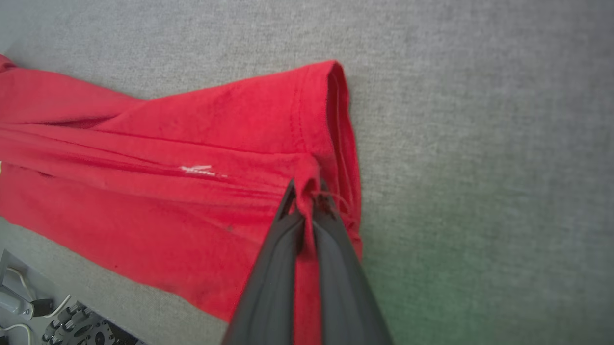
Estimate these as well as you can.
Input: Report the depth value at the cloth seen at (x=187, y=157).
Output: 5.1 inches
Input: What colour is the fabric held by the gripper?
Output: The fabric is red.
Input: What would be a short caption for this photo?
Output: Gripper pinching folded fabric
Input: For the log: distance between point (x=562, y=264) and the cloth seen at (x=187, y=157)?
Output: 6.8 inches
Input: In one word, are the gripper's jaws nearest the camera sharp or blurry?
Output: Blurry
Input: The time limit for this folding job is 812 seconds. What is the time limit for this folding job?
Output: 812 seconds
